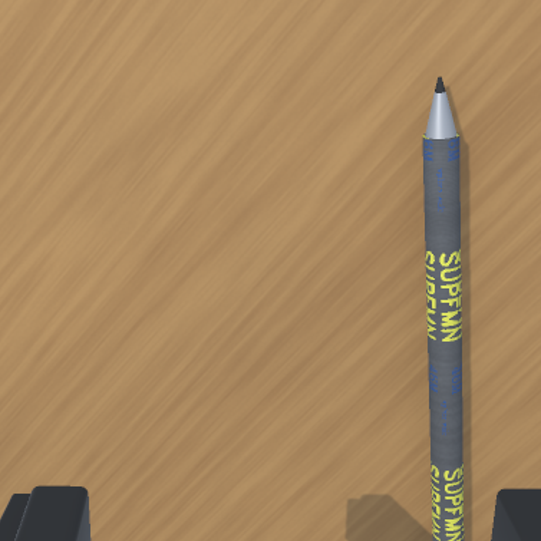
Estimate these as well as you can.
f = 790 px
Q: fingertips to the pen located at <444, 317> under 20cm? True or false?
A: true
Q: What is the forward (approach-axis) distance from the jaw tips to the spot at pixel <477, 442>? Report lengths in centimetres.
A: approximately 7.6cm
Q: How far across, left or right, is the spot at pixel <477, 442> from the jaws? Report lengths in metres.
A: 0.052m to the right
